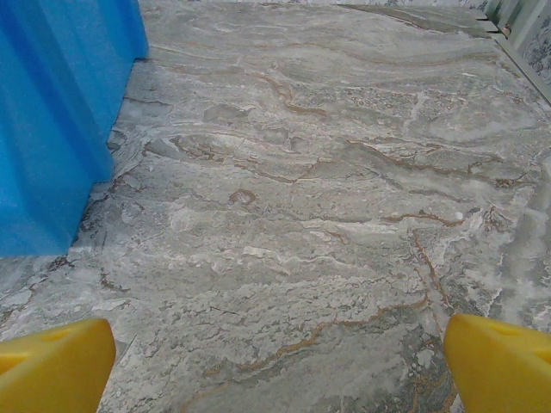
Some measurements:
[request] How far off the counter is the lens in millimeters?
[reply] 152 millimeters
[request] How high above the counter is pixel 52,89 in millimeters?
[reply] 65 millimeters
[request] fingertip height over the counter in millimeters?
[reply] 56 millimeters
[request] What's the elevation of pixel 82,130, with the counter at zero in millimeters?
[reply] 39 millimeters
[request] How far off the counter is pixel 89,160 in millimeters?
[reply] 21 millimeters
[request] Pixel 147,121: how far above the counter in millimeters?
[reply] 0 millimeters
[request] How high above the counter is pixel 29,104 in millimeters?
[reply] 67 millimeters
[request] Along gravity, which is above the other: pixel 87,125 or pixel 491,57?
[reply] Pixel 87,125
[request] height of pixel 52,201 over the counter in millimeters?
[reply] 30 millimeters
